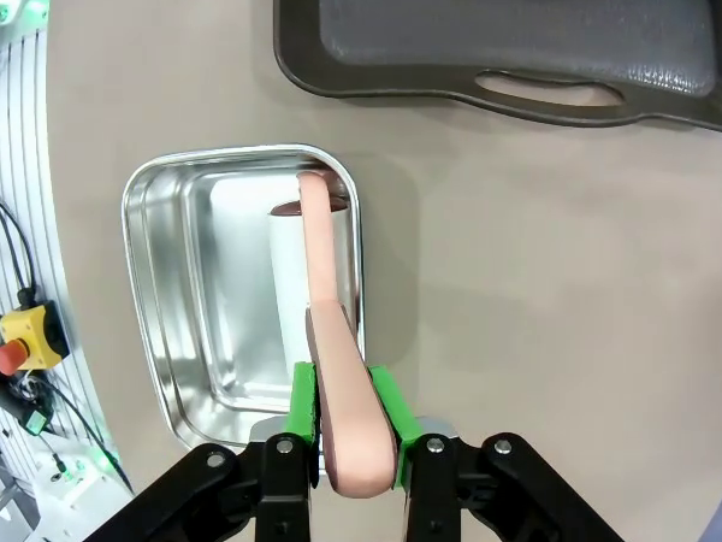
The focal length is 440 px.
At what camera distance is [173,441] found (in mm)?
322

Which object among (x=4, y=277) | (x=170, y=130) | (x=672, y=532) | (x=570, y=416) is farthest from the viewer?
(x=4, y=277)

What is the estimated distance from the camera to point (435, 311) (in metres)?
0.26

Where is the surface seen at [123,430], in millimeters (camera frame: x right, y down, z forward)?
(-210, 139, 329)

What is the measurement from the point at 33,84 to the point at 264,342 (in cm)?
45.4

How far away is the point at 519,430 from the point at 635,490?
143 mm

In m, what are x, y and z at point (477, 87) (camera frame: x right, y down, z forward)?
(0.058, -0.092, 0.201)

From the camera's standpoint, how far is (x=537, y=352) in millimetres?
262

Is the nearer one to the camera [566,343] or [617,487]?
[566,343]

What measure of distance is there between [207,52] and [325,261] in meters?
0.16

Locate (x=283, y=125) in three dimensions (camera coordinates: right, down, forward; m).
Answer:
(-0.045, -0.084, 0.242)

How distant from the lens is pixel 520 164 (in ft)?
0.76

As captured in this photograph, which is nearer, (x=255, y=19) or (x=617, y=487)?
(x=255, y=19)

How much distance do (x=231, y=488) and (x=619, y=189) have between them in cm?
25.0

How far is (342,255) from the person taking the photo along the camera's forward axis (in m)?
0.20

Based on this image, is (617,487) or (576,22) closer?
(576,22)

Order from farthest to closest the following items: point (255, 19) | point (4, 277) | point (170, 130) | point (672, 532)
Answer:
point (4, 277), point (672, 532), point (170, 130), point (255, 19)

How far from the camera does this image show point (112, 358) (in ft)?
1.00

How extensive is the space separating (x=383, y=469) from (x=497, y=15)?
22.9 centimetres

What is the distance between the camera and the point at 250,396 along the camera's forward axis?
11.53 inches

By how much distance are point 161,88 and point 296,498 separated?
25.6 cm

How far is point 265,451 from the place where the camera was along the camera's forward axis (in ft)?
0.32

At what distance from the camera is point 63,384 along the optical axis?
0.52 m
